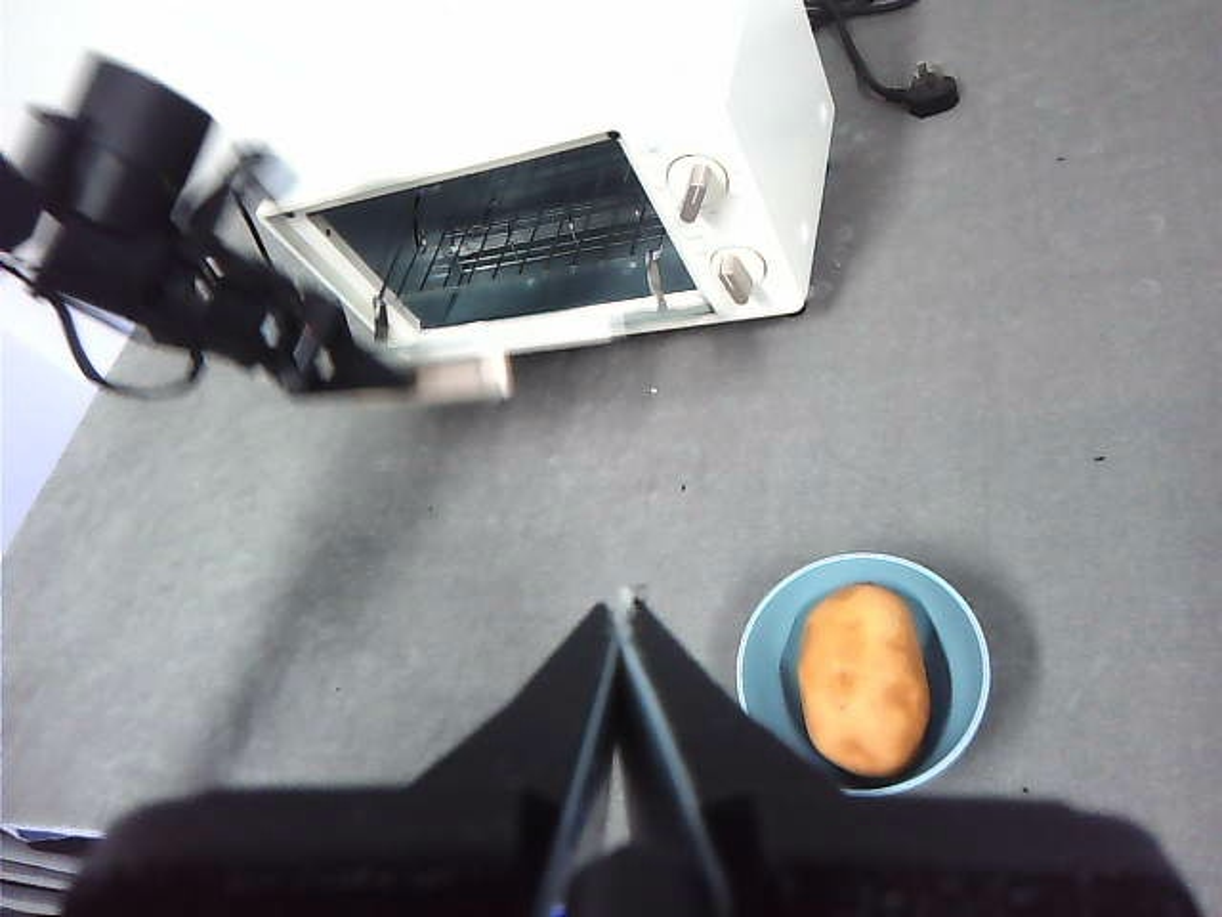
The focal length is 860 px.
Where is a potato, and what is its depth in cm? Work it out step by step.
Location: (863, 682)
Edges: (847, 588), (878, 776)
Size in pixels = √((878 - 847)² + (776 - 588)²) = 191 px
True size ≈ 9.3 cm
Distance from the camera = focal length × true size / size in pixels = 860 × 9.3 / 191 = 41.9 cm
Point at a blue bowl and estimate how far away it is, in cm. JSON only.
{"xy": [948, 629], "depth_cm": 43.5}
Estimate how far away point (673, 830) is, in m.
0.086
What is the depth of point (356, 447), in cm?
75.9
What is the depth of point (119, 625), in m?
0.767
